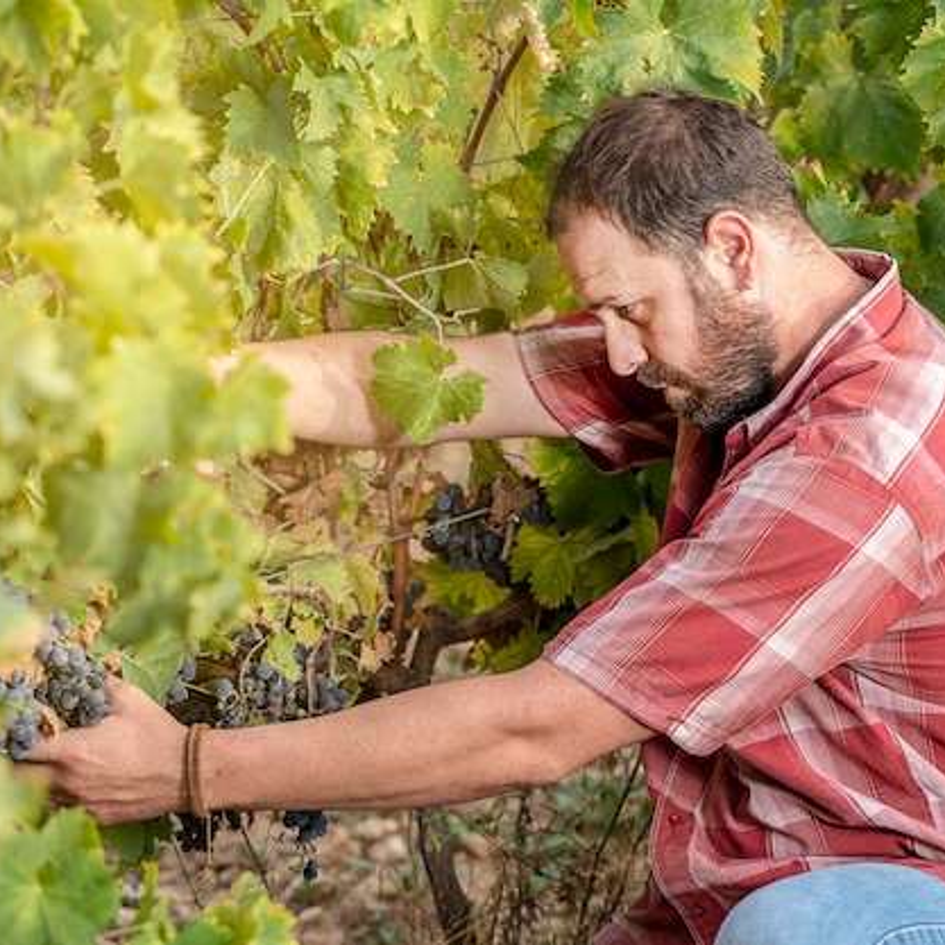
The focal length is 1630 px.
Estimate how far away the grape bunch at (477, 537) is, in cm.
265.4
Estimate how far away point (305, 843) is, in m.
2.336
